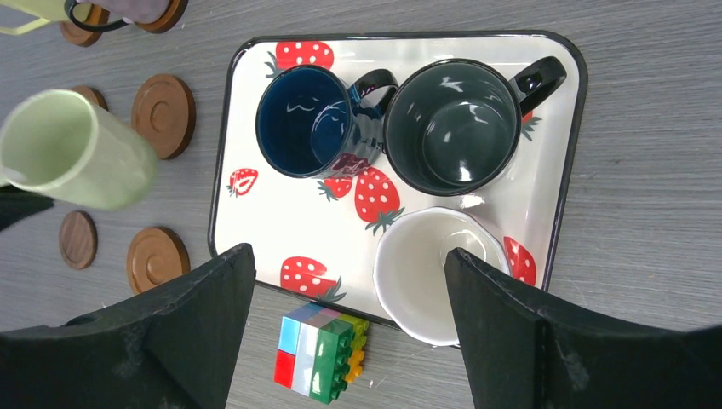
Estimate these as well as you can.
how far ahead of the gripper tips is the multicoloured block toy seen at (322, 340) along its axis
3.5 cm.
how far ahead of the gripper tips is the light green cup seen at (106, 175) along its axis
14.3 cm.
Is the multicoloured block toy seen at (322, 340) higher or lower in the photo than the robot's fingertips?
Lower.
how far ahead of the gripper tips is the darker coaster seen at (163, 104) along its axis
32.7 cm.
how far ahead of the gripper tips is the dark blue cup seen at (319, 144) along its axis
20.4 cm.
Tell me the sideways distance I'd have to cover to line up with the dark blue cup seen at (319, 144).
Left 3.3 cm.
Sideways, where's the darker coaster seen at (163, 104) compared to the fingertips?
Left 24.5 cm.
